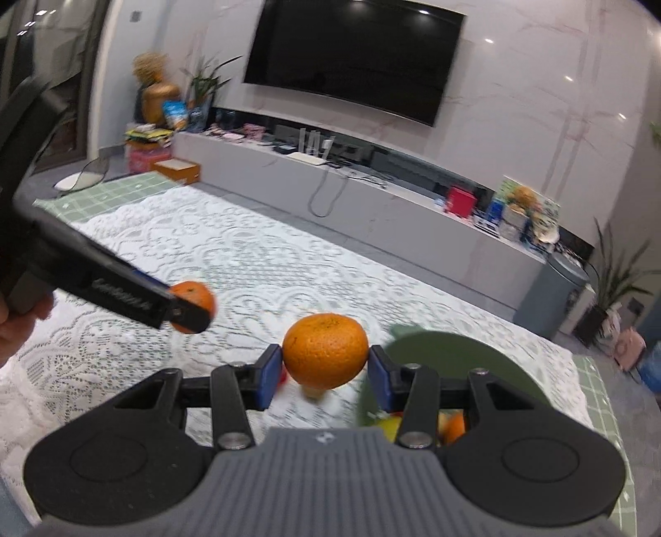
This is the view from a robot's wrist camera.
Prompt: Let me know the depth of the spot at pixel (153, 160). Answer in mm.
Response: 1754

Prompt: Estimate the distance between the camera and the spot at pixel (563, 151). Answer in mm.
Response: 1224

Prompt: Find out if the spot at pixel (128, 378) is farther than 400 millimetres from the camera
Answer yes or no.
Response: no

Prompt: Tell me the distance from the viewpoint to the spot at pixel (72, 278). Answer in mm.
Response: 101

Prompt: Along the optical axis, what's the offset from the spot at pixel (365, 343) to the spot at pixel (552, 72) (mm)?
Response: 912

